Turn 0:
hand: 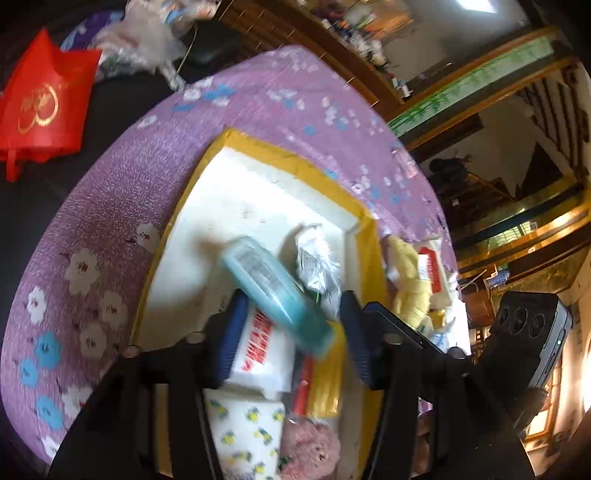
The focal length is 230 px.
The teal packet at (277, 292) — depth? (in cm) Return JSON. {"estimate_cm": 11.9}
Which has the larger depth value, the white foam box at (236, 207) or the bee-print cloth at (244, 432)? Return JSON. {"estimate": "white foam box"}
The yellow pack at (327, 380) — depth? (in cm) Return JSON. {"estimate_cm": 14.3}
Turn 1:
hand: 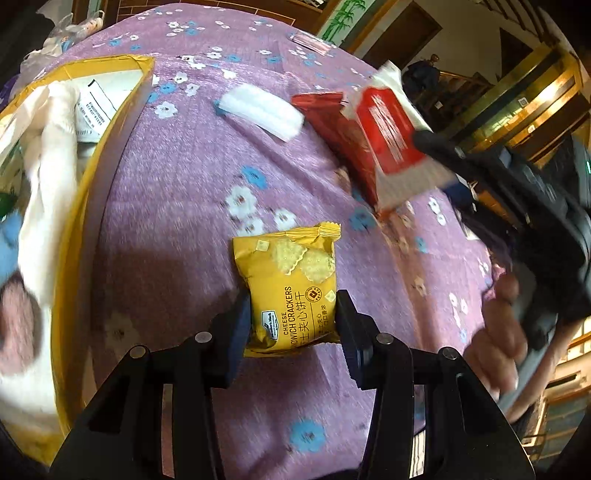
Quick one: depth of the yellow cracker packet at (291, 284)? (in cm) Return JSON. {"estimate_cm": 11.6}
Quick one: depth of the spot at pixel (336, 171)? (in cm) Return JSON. {"estimate_cm": 21.1}
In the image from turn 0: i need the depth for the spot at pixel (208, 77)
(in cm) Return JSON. {"estimate_cm": 19.9}
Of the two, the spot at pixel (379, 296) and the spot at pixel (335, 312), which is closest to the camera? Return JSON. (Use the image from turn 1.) {"estimate": "spot at pixel (335, 312)"}
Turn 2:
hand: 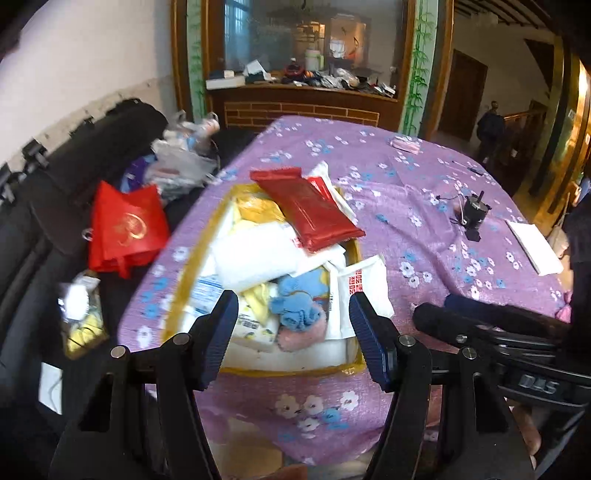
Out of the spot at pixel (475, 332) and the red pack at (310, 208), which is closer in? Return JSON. {"estimate": "spot at pixel (475, 332)"}
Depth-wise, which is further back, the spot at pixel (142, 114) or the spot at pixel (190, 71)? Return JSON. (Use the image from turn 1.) {"estimate": "spot at pixel (190, 71)"}
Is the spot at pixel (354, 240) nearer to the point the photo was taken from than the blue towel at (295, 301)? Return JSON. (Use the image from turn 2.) {"estimate": false}
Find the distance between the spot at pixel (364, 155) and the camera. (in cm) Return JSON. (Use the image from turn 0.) {"estimate_cm": 40.9}
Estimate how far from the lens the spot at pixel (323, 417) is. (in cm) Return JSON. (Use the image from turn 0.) {"estimate_cm": 13.1}
